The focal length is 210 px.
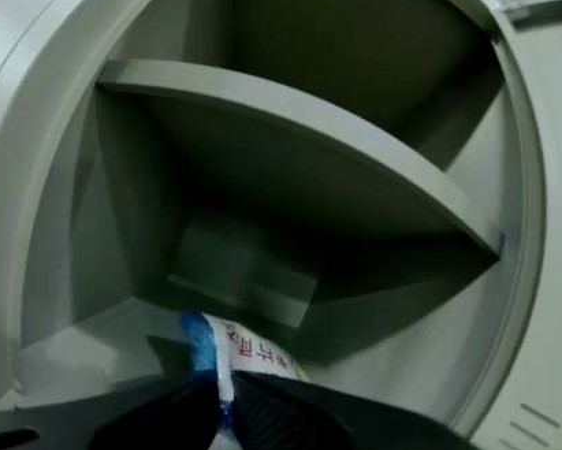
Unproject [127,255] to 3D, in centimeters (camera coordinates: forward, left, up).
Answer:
(20.4, 18.4, -3.0)

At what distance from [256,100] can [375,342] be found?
264mm

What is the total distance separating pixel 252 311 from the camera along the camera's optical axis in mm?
426

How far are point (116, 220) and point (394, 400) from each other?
33.1 centimetres

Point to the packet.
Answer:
(250, 356)

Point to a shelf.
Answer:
(309, 153)

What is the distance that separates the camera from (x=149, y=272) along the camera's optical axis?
0.943ft

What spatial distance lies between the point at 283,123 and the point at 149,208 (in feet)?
0.693

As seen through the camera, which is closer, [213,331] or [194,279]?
[213,331]

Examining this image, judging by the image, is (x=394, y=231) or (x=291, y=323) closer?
(x=394, y=231)

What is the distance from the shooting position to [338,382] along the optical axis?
23.4 centimetres

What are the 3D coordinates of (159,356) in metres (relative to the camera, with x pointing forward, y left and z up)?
(0.140, 0.108, -0.119)

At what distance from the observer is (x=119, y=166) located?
0.501ft

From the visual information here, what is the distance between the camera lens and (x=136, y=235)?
0.709 feet

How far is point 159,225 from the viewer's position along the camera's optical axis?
0.280 m

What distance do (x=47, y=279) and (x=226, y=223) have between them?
36.0cm

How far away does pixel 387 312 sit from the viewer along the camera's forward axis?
0.756ft

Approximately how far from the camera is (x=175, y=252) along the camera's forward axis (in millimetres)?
400

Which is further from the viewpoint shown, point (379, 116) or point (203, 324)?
point (379, 116)
